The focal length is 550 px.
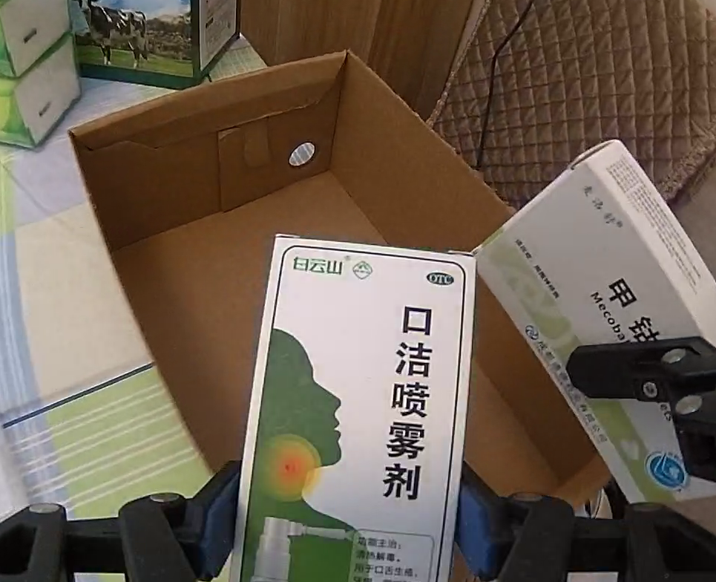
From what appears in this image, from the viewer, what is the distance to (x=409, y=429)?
13.0 centimetres

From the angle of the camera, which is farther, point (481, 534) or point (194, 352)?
point (194, 352)

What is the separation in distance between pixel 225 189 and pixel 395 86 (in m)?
0.62

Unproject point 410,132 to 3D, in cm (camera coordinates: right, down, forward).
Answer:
(3.6, -10.8, 36.7)

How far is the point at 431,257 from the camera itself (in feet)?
0.47

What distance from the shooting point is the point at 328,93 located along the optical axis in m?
0.41

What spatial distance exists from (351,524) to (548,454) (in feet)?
0.92

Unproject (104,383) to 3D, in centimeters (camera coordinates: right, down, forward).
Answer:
(-17.7, 6.2, 35.4)

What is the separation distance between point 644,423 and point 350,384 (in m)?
0.11

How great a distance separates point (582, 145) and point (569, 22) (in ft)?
0.58

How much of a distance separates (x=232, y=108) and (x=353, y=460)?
305 millimetres

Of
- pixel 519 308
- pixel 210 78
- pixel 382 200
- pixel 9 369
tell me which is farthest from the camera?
pixel 210 78

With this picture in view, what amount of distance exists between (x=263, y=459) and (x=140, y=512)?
0.04 m

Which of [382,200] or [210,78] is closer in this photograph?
[382,200]

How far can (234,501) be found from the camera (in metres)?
0.12

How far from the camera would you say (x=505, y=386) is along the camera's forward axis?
38.3 cm

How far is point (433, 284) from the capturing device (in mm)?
141

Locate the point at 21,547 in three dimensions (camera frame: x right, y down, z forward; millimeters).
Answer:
(-58, 43, 75)

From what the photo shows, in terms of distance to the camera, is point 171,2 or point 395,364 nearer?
point 395,364

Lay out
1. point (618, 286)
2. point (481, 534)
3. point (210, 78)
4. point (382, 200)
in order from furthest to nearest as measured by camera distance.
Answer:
point (210, 78) > point (382, 200) > point (618, 286) > point (481, 534)

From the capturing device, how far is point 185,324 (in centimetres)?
38.6

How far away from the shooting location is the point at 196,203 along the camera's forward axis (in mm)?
423

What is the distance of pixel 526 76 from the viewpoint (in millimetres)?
757
